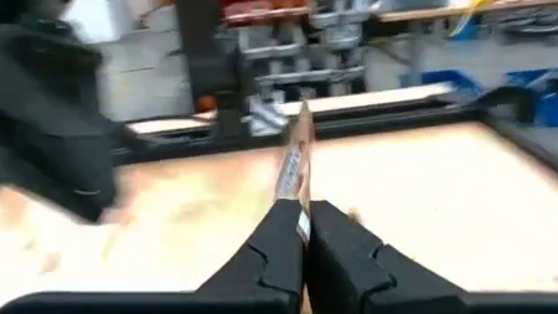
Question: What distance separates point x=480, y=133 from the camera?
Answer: ~0.56 m.

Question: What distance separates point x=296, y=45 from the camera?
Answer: ~2.05 m.

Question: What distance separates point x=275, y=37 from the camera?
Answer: ~2.05 m.

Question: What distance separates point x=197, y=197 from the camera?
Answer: ~0.48 m.

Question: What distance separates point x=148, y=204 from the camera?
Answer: ~0.48 m.

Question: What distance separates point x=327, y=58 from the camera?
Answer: ~2.09 m.

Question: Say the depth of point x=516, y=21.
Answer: ~3.75 m.

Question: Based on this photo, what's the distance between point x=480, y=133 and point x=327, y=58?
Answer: ~1.61 m.

